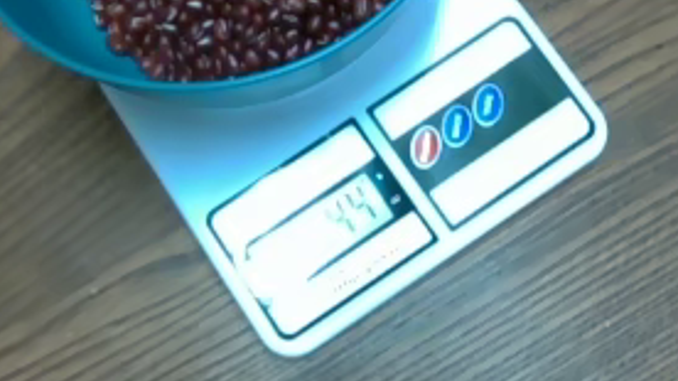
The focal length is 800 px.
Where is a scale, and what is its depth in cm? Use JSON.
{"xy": [335, 183], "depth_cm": 29.9}
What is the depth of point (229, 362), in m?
0.305
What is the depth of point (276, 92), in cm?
26.3
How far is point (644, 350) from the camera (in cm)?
29.0
